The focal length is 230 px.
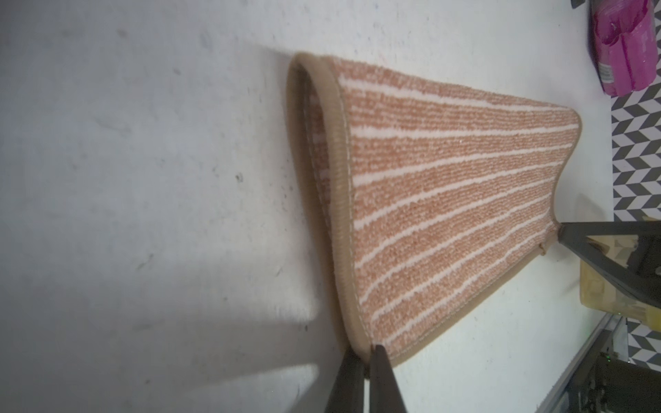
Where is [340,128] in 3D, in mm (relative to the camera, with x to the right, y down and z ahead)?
(1, -25, 75)

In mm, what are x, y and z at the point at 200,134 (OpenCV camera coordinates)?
(-41, -21, 69)

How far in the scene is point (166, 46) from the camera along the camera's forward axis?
6.5cm

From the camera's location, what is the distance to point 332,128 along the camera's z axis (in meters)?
0.07

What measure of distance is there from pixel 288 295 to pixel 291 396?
0.110 ft

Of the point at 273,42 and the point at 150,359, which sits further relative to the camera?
the point at 273,42

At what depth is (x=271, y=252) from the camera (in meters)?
0.08

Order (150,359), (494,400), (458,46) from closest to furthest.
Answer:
(150,359) → (458,46) → (494,400)

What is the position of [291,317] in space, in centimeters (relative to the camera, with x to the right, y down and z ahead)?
(-1.7, 3.6, 8.3)

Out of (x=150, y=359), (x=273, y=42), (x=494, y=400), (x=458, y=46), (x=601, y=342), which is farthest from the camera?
(x=601, y=342)

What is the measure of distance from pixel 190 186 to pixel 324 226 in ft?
0.15

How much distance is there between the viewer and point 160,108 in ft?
0.21

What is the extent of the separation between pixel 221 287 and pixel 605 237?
0.30 m

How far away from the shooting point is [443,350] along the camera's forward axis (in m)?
0.13

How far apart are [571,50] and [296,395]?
1.495ft

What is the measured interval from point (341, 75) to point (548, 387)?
334 mm

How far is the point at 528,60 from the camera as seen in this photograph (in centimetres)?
20.7

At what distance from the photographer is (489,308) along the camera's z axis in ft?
0.54

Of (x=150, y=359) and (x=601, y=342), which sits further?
(x=601, y=342)

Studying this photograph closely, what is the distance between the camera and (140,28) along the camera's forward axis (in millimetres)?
62

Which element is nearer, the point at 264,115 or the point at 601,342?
the point at 264,115

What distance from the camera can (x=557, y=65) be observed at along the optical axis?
0.842 feet

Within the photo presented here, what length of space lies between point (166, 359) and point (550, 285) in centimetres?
31.8
